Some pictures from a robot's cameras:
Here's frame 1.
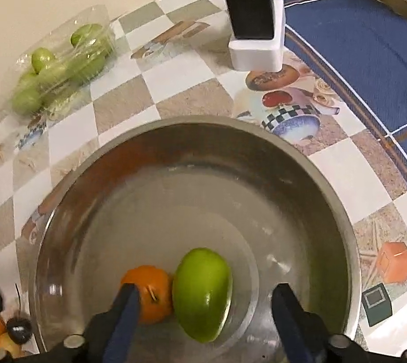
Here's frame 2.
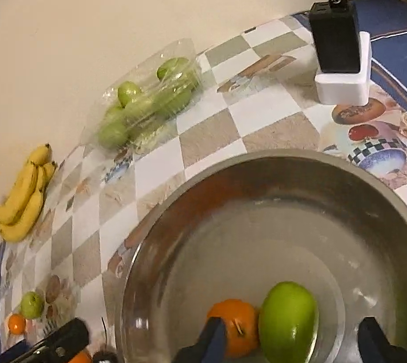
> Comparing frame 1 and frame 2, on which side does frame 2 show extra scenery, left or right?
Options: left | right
left
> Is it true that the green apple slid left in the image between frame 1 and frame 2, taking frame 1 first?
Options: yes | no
no
